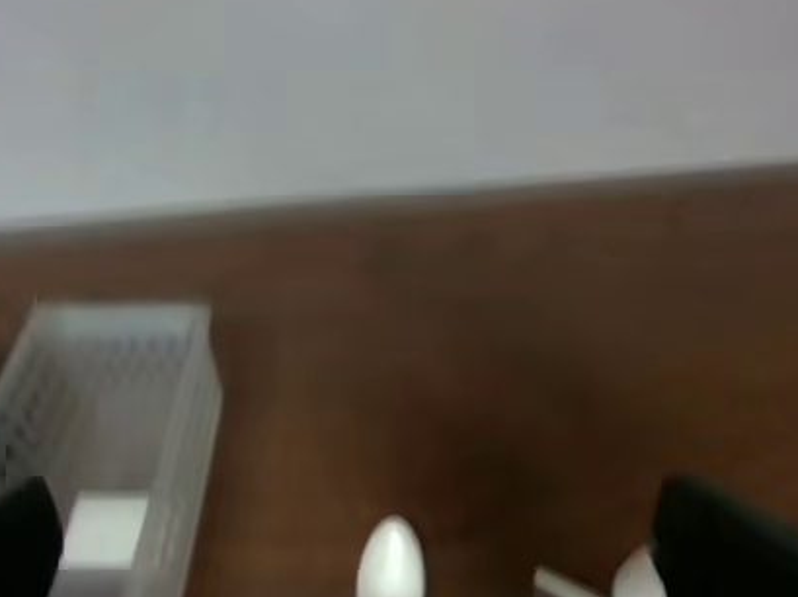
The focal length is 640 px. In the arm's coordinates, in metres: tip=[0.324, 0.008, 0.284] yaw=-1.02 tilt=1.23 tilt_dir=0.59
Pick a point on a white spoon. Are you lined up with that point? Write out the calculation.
White spoon: pixel (391, 568)
Spot straight below the gripper: below the image
Error right in the image ≈ -0.005 m
Error up in the image ≈ 0.109 m
Image right, in the arm's axes = (cos(yaw), sin(yaw)) = (cos(-1.02), sin(-1.02)) = (0.523, -0.852)
Image up, in the arm's axes = (-sin(yaw), cos(yaw)) = (0.852, 0.523)
Move = error right × image right + error up × image up = -0.005 × (0.523, -0.852) + 0.109 × (0.852, 0.523) = (0.090, 0.061) m
New position = tip + move = (0.324, 0.008) + (0.090, 0.061) = (0.414, 0.069) m
Distance to move = √(0.090² + 0.061²) = 0.109 m
Lined up (within 0.02 m)? 0.109 ≥ 0.02, so no
